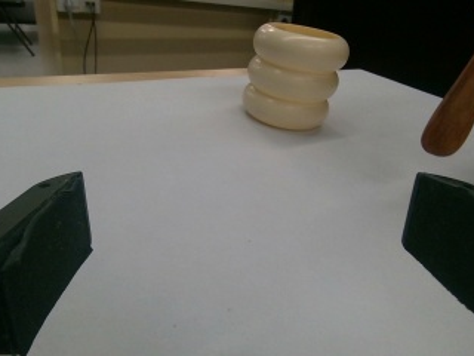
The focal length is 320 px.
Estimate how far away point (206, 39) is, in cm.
166.6
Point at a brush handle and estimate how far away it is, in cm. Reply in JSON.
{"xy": [473, 82], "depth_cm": 23.8}
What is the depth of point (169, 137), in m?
0.32
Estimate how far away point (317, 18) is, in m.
1.31
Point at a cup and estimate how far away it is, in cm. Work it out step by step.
Position in the image: (296, 76)
Opposite edges: (247, 68), (337, 86)
Size in pixels = √((337 - 247)² + (86 - 68)²) = 92 px
Physical size ≈ 10.0 cm
Depth = focal length · physical size / size in pixels = 320 · 10.0 / 92 = 34.8 cm
